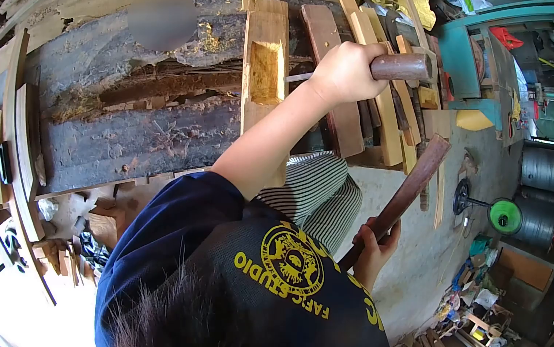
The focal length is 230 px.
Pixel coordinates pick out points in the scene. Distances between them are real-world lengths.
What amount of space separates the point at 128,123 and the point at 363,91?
0.426 metres

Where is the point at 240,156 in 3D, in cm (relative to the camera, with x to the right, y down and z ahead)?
(-5.1, -2.3, 30.6)

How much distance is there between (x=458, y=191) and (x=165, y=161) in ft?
8.657

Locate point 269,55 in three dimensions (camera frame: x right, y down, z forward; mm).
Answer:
(-15, -238, 409)

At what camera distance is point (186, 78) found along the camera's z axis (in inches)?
22.07

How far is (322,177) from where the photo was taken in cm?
62.1

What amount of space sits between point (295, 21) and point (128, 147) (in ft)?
1.492

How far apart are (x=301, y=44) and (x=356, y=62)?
26.3 centimetres

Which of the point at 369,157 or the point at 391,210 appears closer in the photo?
the point at 391,210

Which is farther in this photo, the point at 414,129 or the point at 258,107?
the point at 414,129

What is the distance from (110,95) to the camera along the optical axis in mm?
468

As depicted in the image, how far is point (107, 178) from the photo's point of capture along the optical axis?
375mm

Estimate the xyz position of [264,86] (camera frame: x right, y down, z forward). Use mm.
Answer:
(-24, -172, 420)

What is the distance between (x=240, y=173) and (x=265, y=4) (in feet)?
1.208

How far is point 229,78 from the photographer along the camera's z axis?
609mm

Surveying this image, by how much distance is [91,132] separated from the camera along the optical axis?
349 millimetres

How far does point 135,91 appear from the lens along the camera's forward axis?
1.678 feet

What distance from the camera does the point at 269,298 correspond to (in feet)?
0.571

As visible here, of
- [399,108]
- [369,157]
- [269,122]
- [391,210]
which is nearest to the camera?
[269,122]

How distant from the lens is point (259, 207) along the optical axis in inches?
17.86

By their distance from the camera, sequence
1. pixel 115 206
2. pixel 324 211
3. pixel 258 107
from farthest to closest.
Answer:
pixel 115 206 > pixel 324 211 > pixel 258 107

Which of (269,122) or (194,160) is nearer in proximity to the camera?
(269,122)

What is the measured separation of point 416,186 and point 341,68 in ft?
0.743
